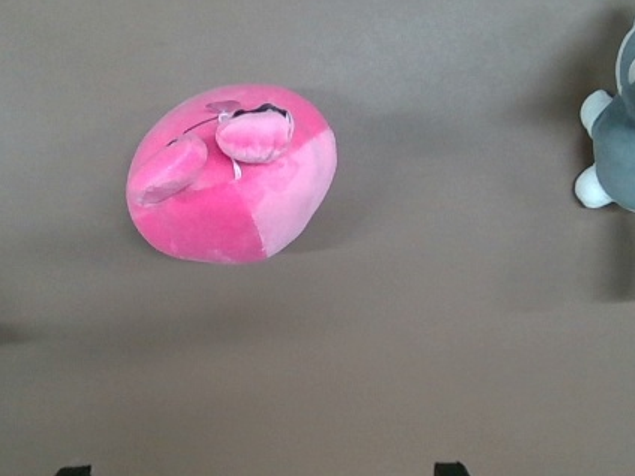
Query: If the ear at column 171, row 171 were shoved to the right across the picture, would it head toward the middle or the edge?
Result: the middle
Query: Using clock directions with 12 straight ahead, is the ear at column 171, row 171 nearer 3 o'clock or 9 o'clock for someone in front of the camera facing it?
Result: 3 o'clock
